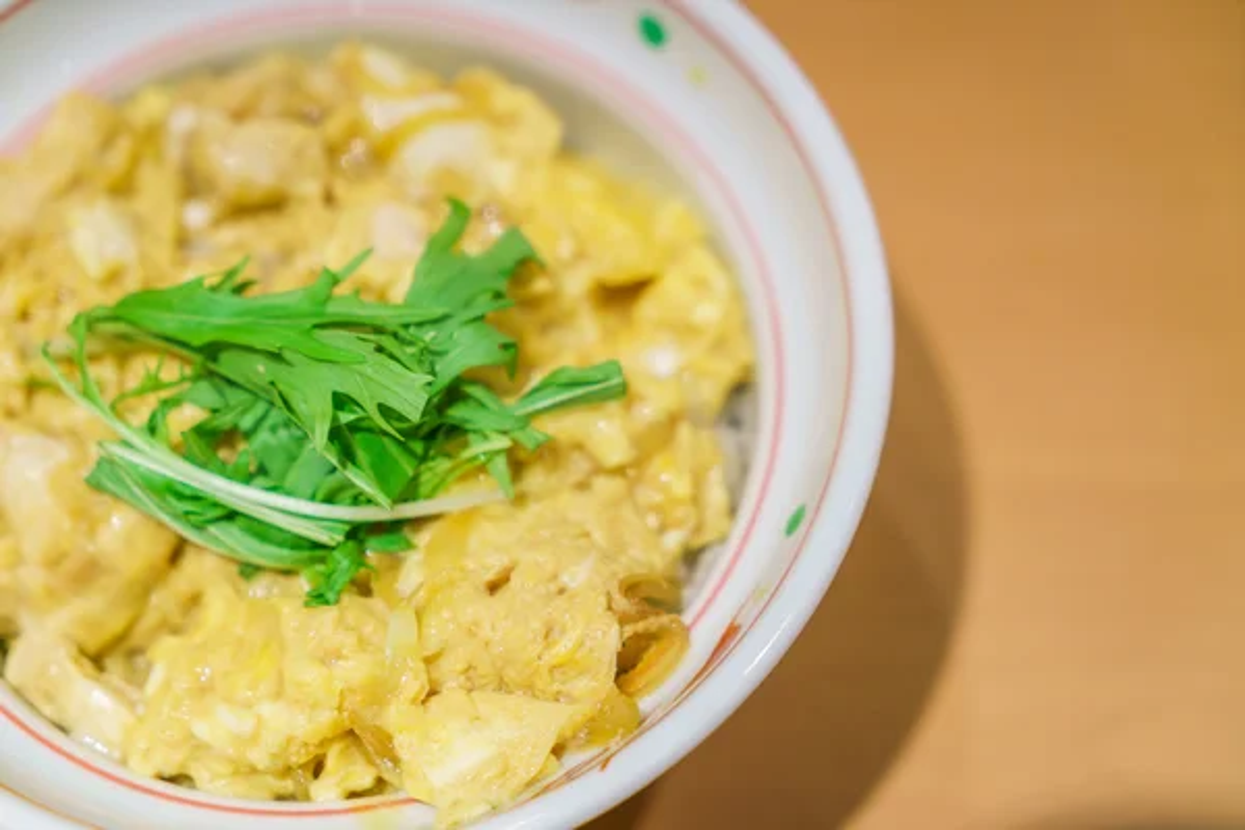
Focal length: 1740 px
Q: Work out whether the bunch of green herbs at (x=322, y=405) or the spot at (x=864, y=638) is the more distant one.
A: spot at (x=864, y=638)
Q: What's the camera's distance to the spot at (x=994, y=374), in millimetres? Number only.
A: 307
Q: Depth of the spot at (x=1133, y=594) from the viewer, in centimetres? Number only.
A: 28.7
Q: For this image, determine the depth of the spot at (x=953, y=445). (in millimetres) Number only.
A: 300
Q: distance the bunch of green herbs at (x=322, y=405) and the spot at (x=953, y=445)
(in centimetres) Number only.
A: 11.5
